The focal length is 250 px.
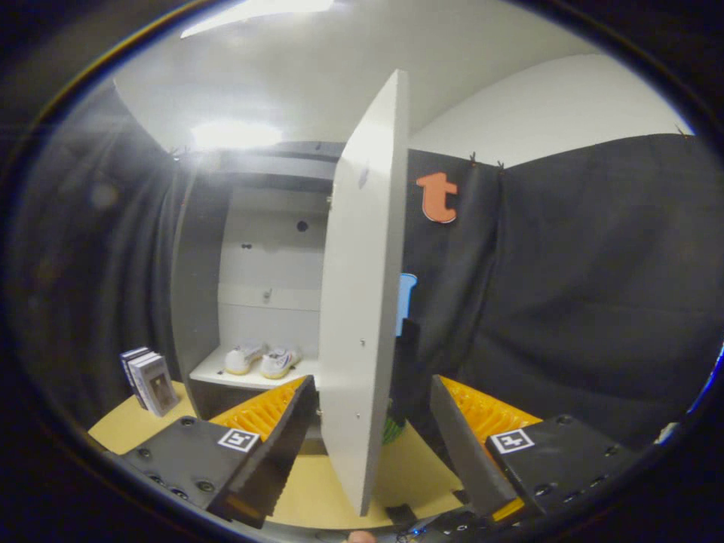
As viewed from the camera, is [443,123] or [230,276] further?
[443,123]

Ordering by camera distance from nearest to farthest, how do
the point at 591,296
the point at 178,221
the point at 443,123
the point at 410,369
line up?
the point at 178,221, the point at 591,296, the point at 410,369, the point at 443,123

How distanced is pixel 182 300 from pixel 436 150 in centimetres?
186.9

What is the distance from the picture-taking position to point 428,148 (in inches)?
66.62

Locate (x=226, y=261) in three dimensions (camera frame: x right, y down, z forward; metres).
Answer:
(-0.451, -0.043, 0.735)

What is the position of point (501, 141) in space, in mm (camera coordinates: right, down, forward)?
(742, -843, 1025)

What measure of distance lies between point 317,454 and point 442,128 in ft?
7.531

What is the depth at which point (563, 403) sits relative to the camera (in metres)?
0.522

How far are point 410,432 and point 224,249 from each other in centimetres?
95.0

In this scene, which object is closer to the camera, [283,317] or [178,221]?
[178,221]

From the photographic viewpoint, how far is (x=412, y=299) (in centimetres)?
99.5

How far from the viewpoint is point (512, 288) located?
2.835ft

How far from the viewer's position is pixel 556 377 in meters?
0.593

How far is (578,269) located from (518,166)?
617 millimetres

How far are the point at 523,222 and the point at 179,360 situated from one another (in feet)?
4.133

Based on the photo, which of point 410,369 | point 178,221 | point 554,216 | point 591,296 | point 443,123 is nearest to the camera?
point 178,221

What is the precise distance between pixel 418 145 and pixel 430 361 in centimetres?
193.9

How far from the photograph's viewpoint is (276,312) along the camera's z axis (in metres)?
0.770

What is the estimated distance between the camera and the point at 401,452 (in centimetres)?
55.0

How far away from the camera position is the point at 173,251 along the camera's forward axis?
15.68 inches

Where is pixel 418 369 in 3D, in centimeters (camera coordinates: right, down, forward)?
(24.3, 49.7, 99.7)

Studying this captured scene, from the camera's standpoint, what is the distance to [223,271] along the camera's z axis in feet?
2.396

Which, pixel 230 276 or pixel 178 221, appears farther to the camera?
pixel 230 276
